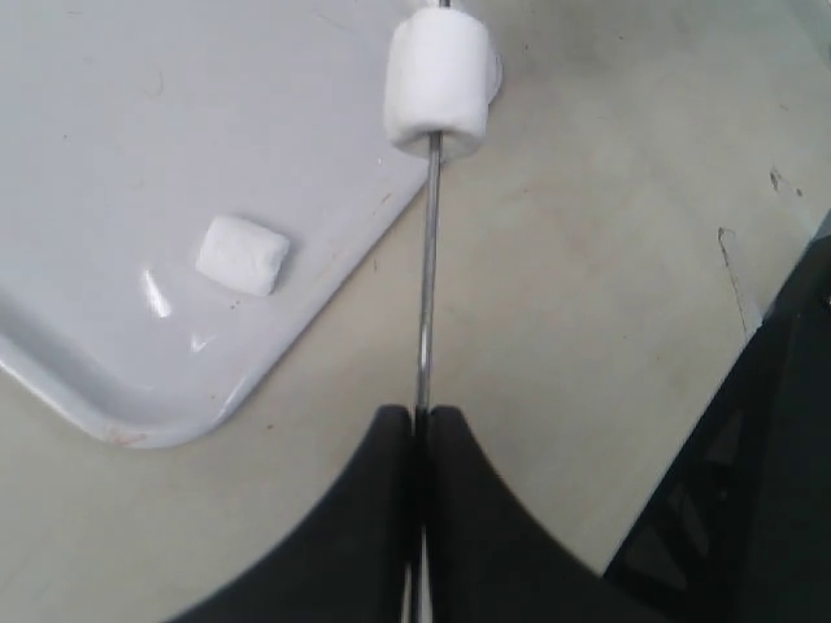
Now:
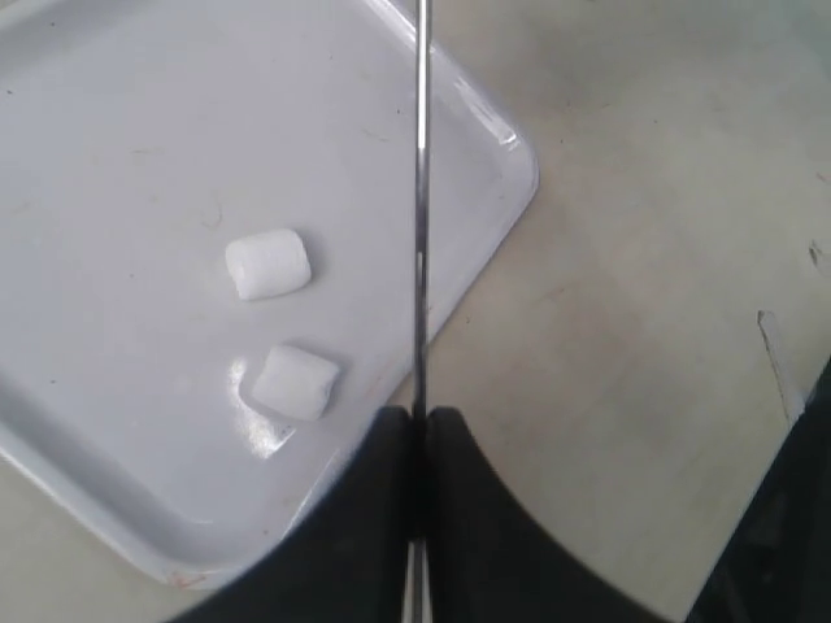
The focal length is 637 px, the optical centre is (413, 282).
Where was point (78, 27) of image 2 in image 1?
out of view
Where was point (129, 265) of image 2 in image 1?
[61, 125]
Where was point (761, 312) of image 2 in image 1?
[722, 229]
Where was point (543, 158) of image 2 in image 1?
[507, 62]
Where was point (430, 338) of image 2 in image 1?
[387, 225]
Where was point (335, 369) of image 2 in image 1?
[285, 242]
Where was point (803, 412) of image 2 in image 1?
[760, 325]
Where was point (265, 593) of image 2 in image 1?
on the gripper
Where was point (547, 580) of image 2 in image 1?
on the gripper
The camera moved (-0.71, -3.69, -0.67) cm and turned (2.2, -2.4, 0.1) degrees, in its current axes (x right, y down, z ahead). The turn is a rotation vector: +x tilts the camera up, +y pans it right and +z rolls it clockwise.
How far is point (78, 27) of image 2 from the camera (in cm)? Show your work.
In image 1: out of view, so can't triangulate
Depth by eye ≈ 24.3 cm
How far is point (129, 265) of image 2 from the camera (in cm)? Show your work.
In image 1: (61, 125)
Lens distortion: small
Corrected for the turn = (61, 125) rotated by (-2.2, 2.4, -0.1) degrees = (98, 154)
Disparity in y = 154 - 265 = -111 px
Pixels from centre = 154 - 282 = -128 px
Depth = (focal length · move down - pixels from centre · move ahead) / disparity = (637 · (-3.69) - (-128) · (-0.67)) / (-111) = (-2350.53 - 85.76) / (-111) = -2436.29 / (-111) = 21.9 cm
